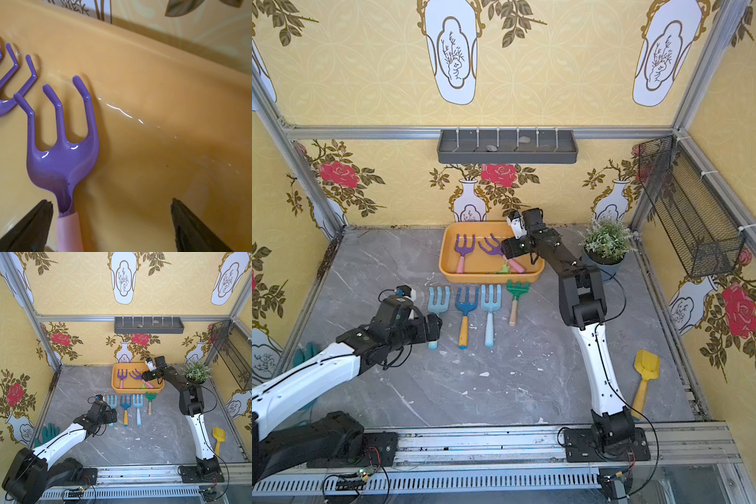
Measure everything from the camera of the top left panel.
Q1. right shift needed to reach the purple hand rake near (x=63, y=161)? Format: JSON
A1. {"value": false}

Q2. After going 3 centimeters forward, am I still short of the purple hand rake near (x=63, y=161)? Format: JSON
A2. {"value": true}

